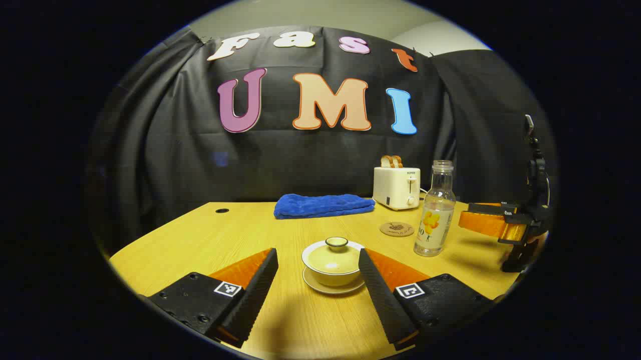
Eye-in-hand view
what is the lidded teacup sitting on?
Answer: It's sitting on a saucer on the wooden table.
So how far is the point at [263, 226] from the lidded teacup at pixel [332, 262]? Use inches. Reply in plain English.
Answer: roughly 12.7in
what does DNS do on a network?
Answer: translates domain names into IP addresses
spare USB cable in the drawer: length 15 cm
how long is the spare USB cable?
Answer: 15 cm
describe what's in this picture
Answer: A fisheye view of a wooden table with a lidded teacup between two gripper fingers, plus a folded cloth, a toaster, a glass bottle and a round coaster, with a black curtain behind carrying the letters Fast UMI.
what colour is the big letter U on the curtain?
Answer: purple
